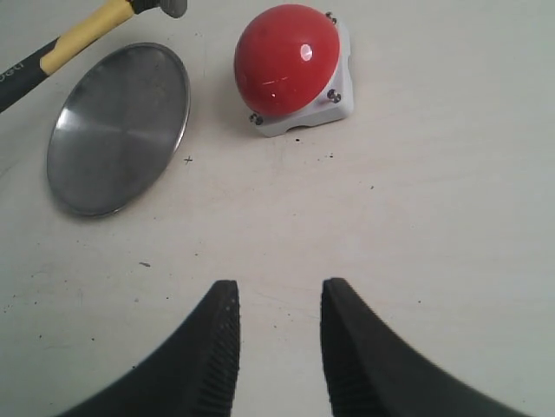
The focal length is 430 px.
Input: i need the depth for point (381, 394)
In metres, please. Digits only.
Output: 0.066
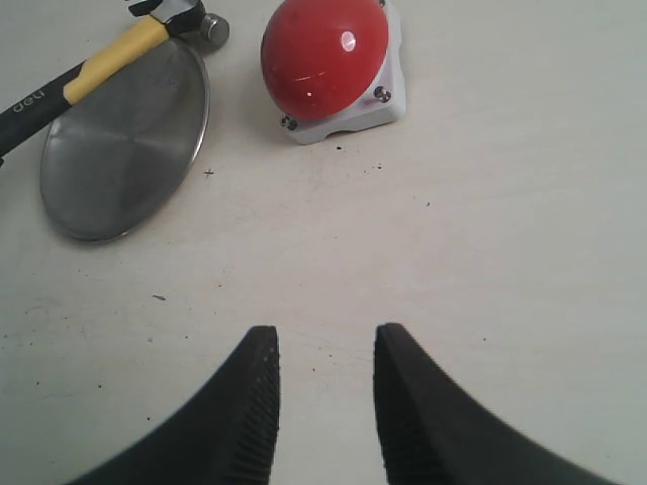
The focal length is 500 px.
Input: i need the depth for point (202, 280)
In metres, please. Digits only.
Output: 0.382
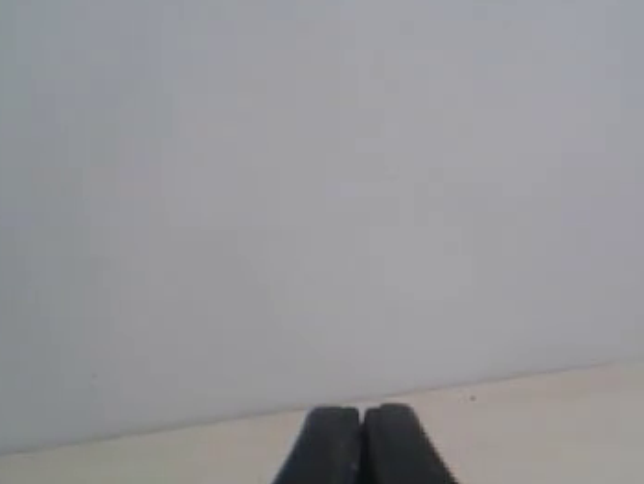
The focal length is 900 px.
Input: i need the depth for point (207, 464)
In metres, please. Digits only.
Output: 0.695
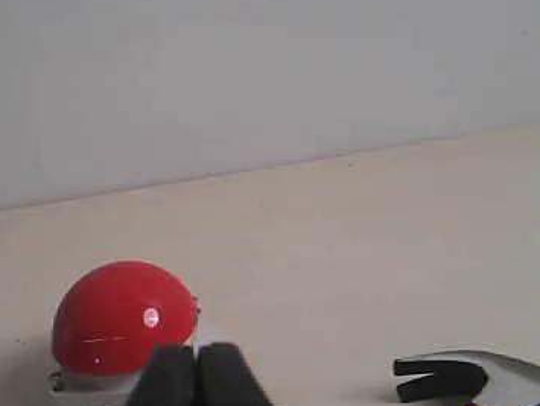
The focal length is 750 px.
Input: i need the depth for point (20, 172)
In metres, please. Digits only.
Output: 0.742
